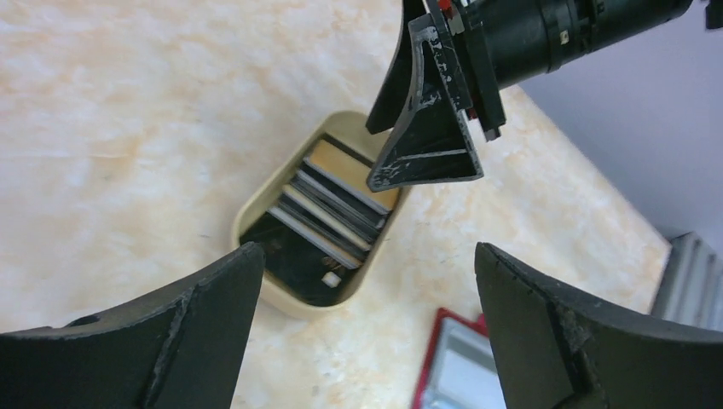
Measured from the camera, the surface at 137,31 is 0.342 m away.
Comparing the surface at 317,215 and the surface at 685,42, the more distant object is the surface at 685,42.
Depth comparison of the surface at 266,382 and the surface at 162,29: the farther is the surface at 162,29.
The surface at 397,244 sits 0.349 m from the camera.
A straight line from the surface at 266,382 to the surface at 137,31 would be 0.332 m long.
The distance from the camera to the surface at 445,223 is 0.385 m.
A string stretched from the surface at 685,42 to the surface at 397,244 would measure 0.497 m.
